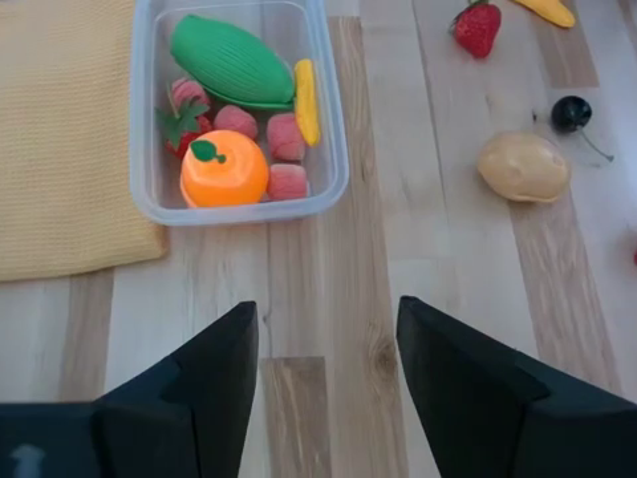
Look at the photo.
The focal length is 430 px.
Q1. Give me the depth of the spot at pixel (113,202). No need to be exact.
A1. Around 26 cm.

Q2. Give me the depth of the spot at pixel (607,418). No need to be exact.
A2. Around 5 cm.

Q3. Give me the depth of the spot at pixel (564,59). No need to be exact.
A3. Around 35 cm.

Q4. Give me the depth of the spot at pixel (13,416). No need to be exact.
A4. Around 3 cm.

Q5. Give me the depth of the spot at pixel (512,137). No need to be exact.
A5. Around 28 cm.

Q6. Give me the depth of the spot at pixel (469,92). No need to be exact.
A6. Around 33 cm.

